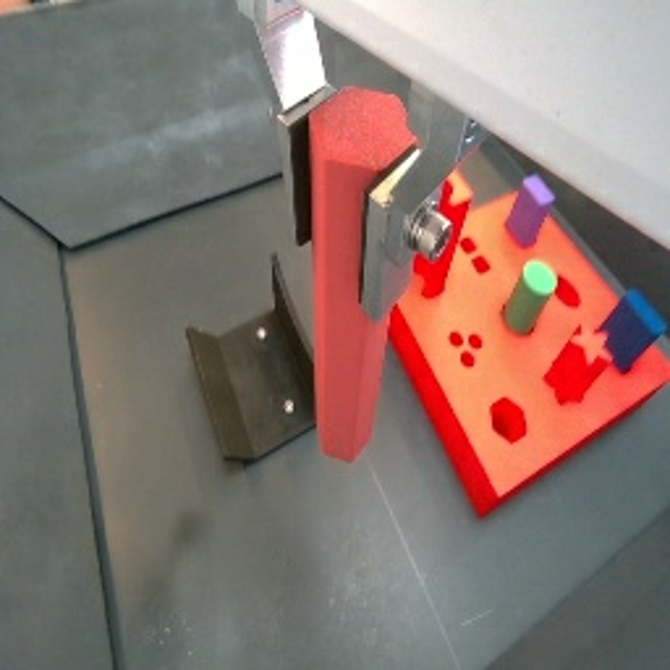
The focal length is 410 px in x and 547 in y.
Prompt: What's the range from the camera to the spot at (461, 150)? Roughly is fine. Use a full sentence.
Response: The spot at (461, 150) is at a depth of 0.09 m.

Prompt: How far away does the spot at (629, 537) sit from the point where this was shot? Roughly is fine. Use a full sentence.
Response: The depth of the spot at (629, 537) is 0.38 m.

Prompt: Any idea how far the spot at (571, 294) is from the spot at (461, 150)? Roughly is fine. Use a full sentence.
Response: Between the spot at (571, 294) and the spot at (461, 150), the distance is 0.44 m.

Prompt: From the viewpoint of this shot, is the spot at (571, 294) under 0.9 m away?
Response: Yes.

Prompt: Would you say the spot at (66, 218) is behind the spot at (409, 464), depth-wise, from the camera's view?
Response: Yes.

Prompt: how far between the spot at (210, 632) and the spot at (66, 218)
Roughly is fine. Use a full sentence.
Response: The distance from the spot at (210, 632) to the spot at (66, 218) is 0.40 m.

